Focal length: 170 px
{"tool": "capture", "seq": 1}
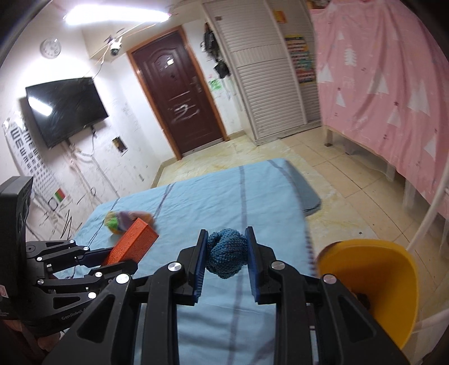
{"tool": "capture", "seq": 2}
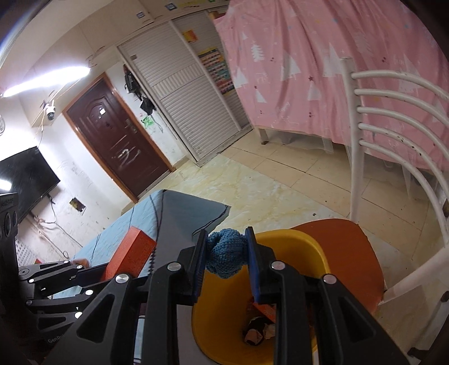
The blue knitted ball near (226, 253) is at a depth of 9.8 cm.
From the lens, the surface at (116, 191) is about 238.1 cm away.
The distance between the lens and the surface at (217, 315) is 26.7 cm.
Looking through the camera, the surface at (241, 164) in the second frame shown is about 180.1 cm away.
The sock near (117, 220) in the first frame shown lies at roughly 25.4 cm from the camera.
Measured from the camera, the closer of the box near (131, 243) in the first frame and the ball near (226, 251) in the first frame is the ball.
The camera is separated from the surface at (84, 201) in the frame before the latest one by 94.5 cm.
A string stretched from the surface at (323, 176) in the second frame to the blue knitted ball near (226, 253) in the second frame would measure 124.5 cm.
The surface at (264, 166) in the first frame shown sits 30.2 cm from the camera.
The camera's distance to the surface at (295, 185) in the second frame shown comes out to 120.6 cm.
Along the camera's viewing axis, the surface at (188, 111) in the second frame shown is 190.6 cm out.
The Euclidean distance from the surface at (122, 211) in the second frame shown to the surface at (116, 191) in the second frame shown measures 35.0 cm.
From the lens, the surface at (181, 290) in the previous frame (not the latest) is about 6.7 cm away.
